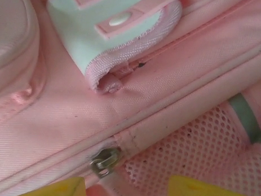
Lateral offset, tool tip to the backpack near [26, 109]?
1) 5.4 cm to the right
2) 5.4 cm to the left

2

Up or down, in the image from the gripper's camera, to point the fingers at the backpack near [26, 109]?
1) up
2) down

1

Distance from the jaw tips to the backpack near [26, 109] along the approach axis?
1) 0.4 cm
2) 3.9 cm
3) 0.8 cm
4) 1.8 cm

2

